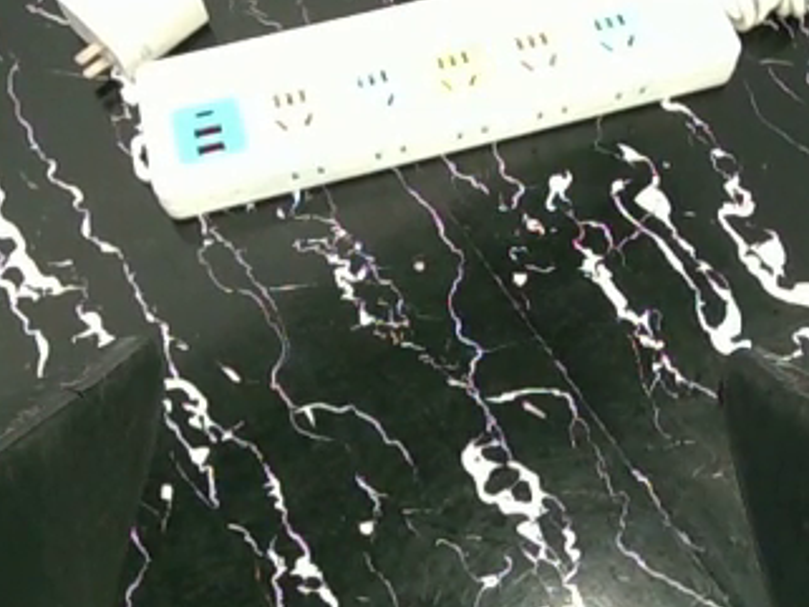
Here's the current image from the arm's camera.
Would the long white plastic power strip need to be nudged right or left to be horizontally centred in the image? right
Left or right: which way does the white plug adapter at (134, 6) travel to reach the long white plastic power strip in this shot? right
Judging by the image, which way, down or up, should the white plug adapter go to reach the long white plastic power strip? down
